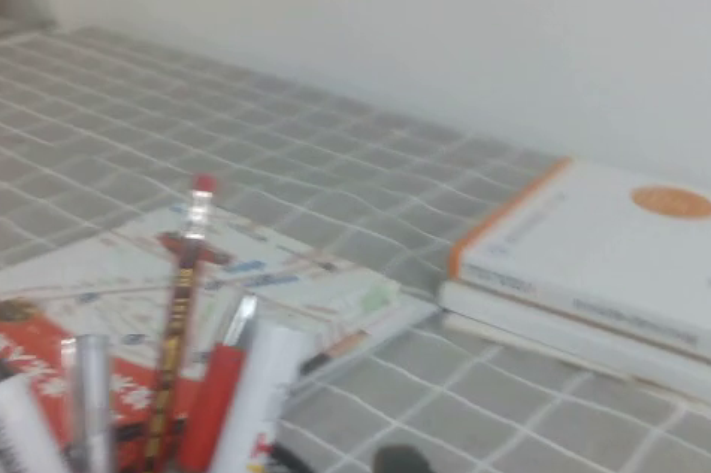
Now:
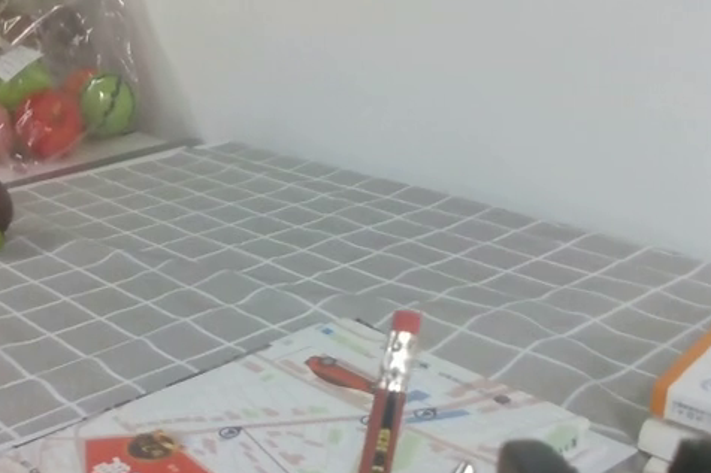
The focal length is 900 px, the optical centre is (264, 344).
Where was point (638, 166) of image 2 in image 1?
[463, 59]
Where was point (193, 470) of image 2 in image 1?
[52, 330]
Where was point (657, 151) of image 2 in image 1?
[480, 45]
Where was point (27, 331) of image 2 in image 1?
out of view
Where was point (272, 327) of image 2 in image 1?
[127, 207]
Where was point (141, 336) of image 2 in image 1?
[1, 216]
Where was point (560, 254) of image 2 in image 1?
[394, 141]
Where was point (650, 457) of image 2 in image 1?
[449, 312]
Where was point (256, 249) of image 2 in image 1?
[113, 135]
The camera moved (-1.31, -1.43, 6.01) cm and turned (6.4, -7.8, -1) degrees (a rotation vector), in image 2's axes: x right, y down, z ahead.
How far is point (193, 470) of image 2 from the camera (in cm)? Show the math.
In image 1: (52, 330)
Lens distortion: small
Without the rotation = (52, 330) rotated by (-6.4, 7.8, 1) degrees = (177, 428)
Shift in y = 428 − 470 = -42 px
Pixels from centre = 428 − 344 = 84 px
Depth = (focal length × move down − pixels from centre × move ahead) / shift = (900 × (-1.43) − 84 × 6.01) / (-42) = (-1287 − 504.84) / (-42) = -1791.84 / (-42) = 42.7 cm
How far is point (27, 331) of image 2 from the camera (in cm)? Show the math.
In image 1: out of view, so can't triangulate
Depth by eye ≈ 61.9 cm
